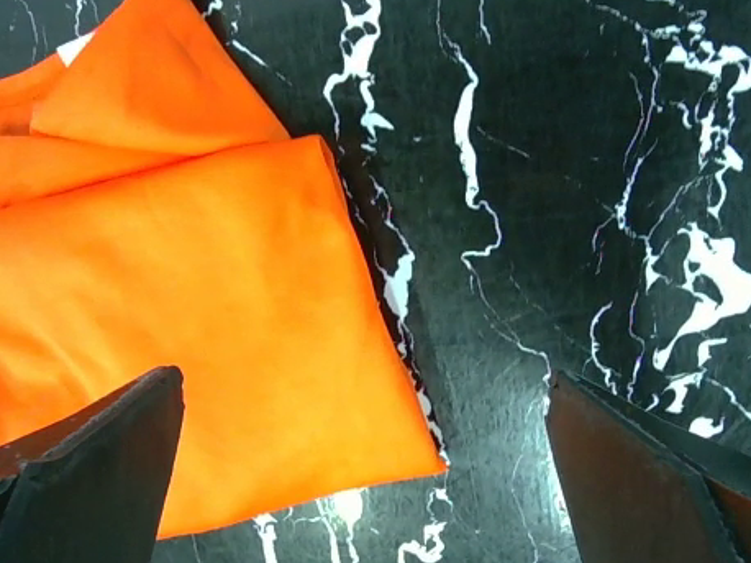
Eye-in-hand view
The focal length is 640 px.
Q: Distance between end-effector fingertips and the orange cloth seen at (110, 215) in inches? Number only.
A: 6.3
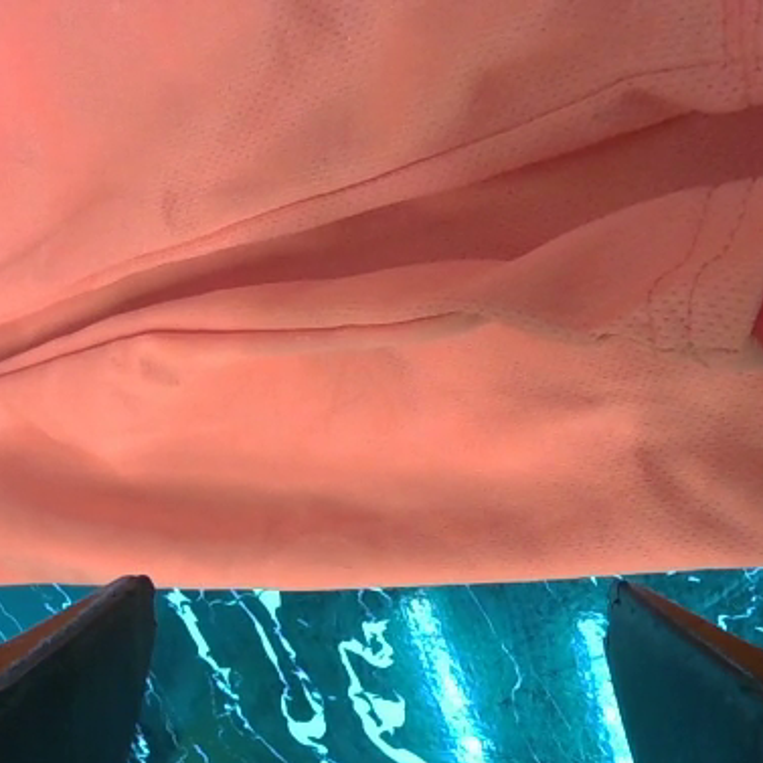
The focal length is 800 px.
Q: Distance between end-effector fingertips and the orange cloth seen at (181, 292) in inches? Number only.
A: 3.8
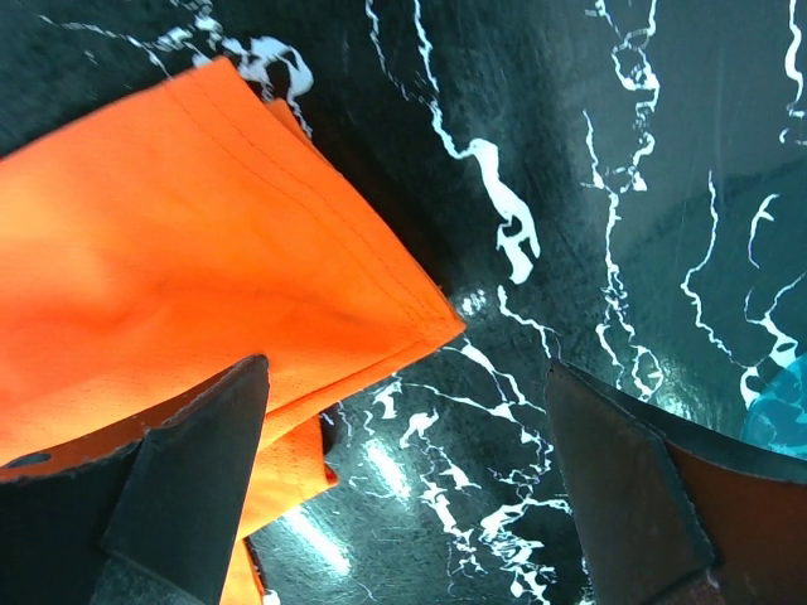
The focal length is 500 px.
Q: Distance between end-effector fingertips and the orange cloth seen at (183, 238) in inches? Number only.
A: 3.0
